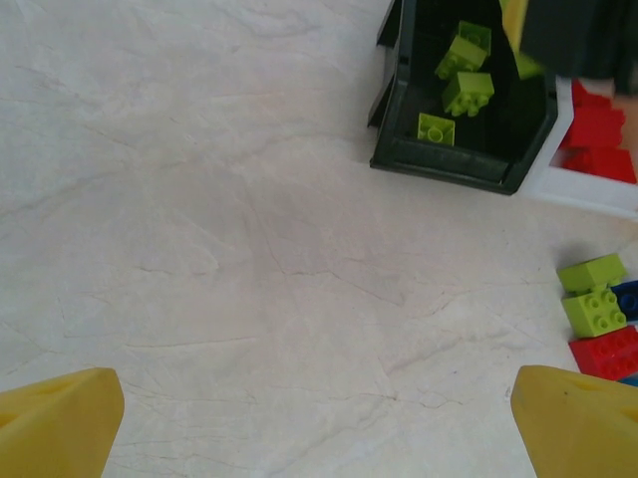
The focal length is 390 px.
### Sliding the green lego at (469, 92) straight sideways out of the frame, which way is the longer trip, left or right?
left

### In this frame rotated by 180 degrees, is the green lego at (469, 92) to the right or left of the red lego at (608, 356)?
right

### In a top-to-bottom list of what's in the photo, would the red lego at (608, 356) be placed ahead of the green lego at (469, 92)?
no

